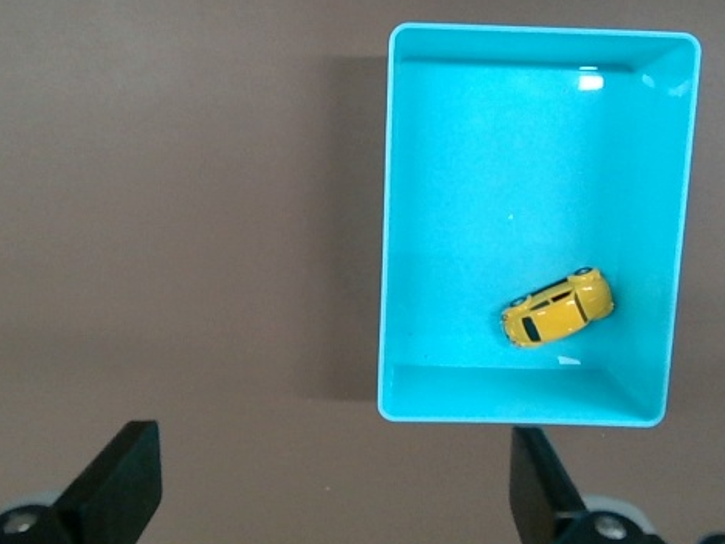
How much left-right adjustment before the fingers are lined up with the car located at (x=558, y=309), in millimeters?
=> 177 millimeters right
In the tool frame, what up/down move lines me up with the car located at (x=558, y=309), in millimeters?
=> 65 millimeters down
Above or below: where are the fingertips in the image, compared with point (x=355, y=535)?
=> above
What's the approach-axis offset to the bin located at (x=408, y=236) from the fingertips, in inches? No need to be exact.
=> 17 inches
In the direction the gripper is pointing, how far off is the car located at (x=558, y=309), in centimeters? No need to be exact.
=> 38 centimeters
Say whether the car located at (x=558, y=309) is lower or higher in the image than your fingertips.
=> higher
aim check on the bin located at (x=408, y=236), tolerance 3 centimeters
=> nope
